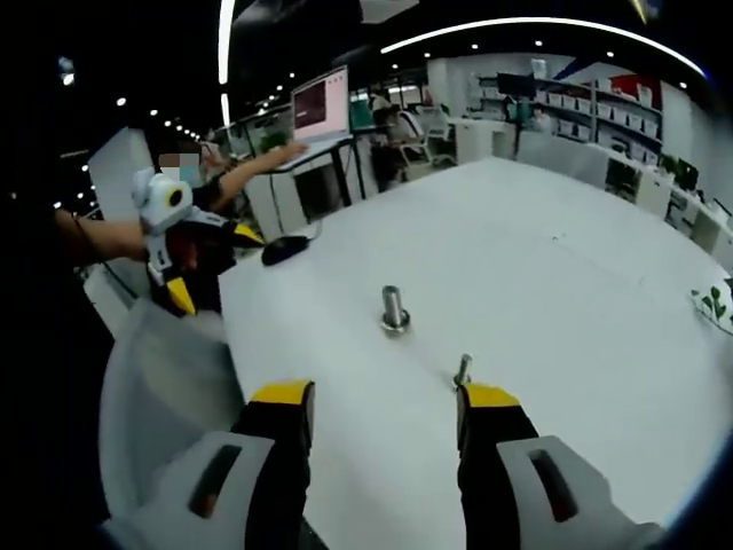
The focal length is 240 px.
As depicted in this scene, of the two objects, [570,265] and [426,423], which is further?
[570,265]

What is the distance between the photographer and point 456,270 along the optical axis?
1.221 ft

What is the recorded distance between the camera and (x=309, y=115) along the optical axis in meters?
0.729

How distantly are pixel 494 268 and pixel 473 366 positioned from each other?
7.20 inches

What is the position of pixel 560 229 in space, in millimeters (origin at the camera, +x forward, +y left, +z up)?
(407, -405, 110)

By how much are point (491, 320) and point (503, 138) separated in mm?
3460

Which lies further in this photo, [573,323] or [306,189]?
[306,189]

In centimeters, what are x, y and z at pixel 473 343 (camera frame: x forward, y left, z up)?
(26.7, -11.8, -7.5)

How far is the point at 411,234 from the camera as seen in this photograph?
19.01 inches

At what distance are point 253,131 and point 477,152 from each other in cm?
366.5

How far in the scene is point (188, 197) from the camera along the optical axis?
249mm

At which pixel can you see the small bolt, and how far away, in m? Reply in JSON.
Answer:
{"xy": [462, 369], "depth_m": 0.208}

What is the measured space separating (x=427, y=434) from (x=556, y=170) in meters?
1.119

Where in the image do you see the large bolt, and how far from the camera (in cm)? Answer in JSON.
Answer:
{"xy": [394, 308], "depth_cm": 27.7}

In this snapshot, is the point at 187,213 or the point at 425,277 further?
the point at 425,277

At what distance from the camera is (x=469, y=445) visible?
0.063 m

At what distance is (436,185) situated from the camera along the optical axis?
2.255 ft

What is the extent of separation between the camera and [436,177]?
0.753 meters

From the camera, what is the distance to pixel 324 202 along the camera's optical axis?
2224 millimetres
